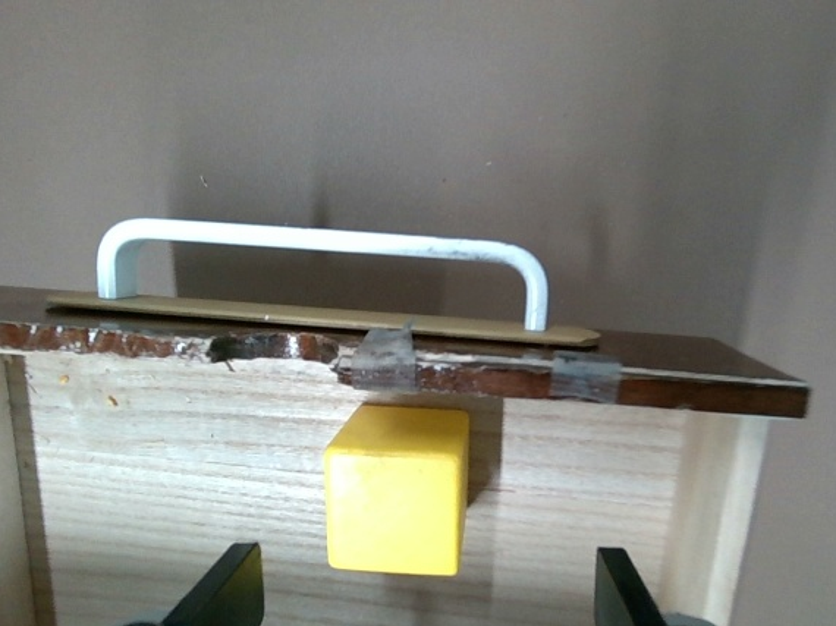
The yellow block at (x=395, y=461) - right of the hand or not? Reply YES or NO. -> NO
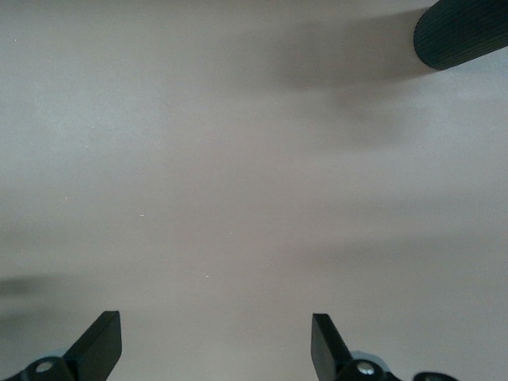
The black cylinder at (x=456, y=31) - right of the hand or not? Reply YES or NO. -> YES
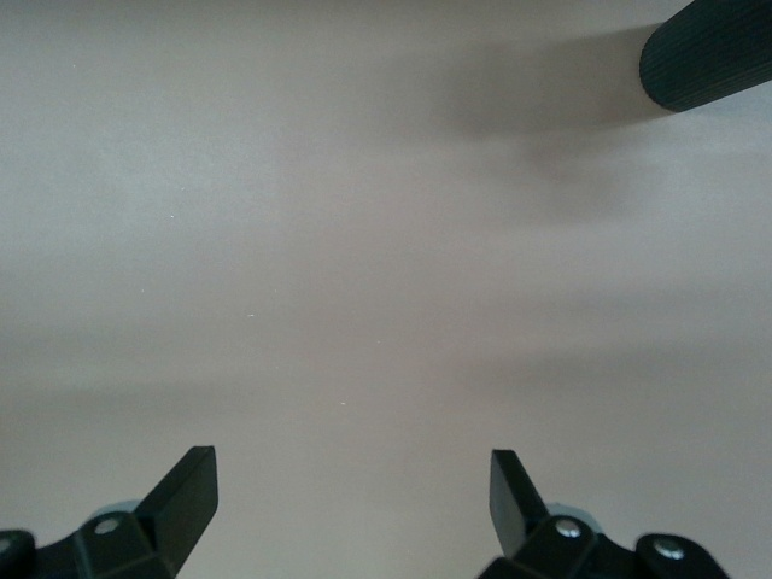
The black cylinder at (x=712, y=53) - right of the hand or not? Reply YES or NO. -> YES
